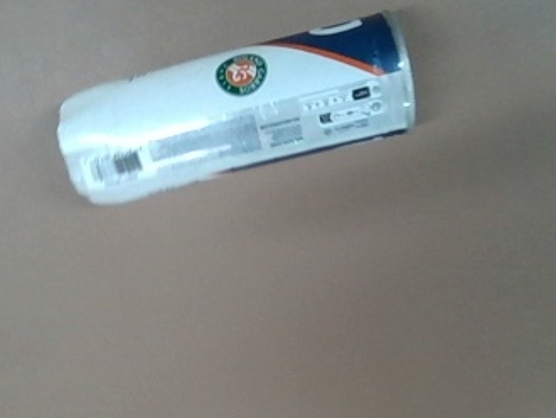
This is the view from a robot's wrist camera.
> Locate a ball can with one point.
236,128
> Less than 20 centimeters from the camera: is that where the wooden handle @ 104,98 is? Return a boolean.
Not in the image
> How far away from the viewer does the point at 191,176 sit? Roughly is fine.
40 centimeters
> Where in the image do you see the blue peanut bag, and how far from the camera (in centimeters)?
Not in view
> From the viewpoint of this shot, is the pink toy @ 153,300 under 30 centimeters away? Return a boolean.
Not in frame
